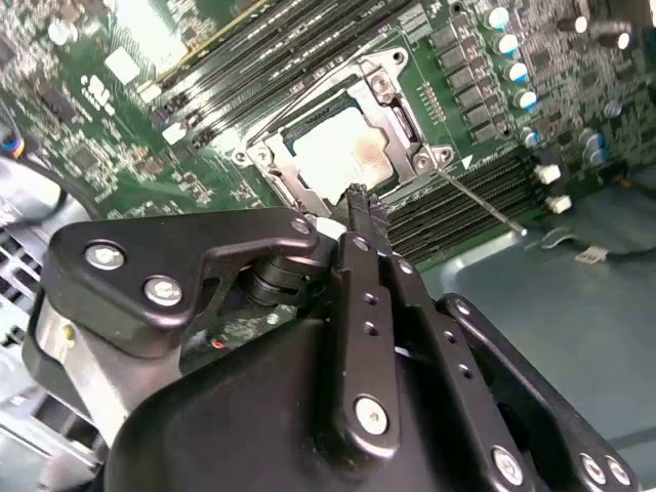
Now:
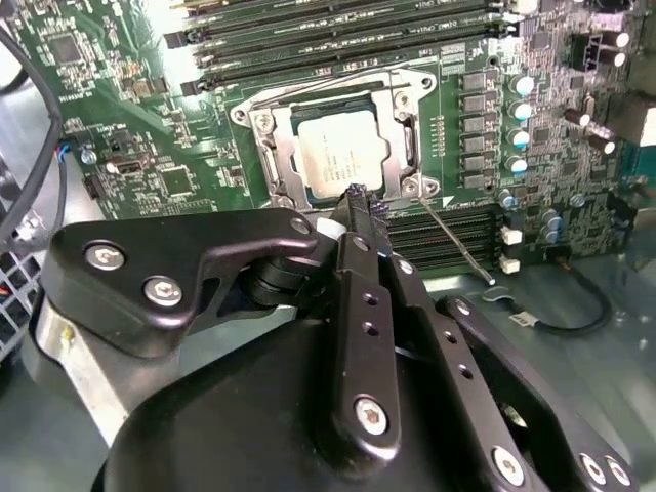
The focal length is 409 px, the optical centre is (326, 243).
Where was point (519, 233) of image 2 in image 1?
[555, 167]
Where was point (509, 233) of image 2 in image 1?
[545, 171]
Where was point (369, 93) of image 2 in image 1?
[345, 91]
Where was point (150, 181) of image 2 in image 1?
hidden
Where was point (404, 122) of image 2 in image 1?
[391, 104]
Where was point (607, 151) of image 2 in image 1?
[622, 45]
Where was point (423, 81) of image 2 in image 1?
[394, 57]
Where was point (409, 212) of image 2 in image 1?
[433, 187]
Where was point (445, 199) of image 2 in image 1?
[464, 161]
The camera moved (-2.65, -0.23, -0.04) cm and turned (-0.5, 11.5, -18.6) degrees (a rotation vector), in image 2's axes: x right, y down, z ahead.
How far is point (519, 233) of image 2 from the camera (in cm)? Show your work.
Same point in image 1: (555, 167)
Lens distortion: small
Corrected for the turn = (555, 167) rotated by (0.5, -11.5, 18.6) degrees = (470, 228)
Disparity in x = 470 − 519 = -49 px
Pixels from centre = 470 − 326 = 144 px
Depth = (focal length × move right − pixels from centre × move ahead) / disparity = (409 × (-2.65) − 144 × (-0.04)) / (-49) = (-1083.85 − (-5.76)) / (-49) = -1078.09 / (-49) = 22.0 cm
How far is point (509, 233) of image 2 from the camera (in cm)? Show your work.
Same point in image 1: (545, 171)
Lens distortion: small
Corrected for the turn = (545, 171) rotated by (0.5, -11.5, 18.6) degrees = (460, 229)
Disparity in x = 460 − 509 = -49 px
Pixels from centre = 460 − 326 = 134 px
Depth = (focal length × move right − pixels from centre × move ahead) / disparity = (409 × (-2.65) − 134 × (-0.04)) / (-49) = (-1083.85 − (-5.36)) / (-49) = -1078.49 / (-49) = 22.0 cm
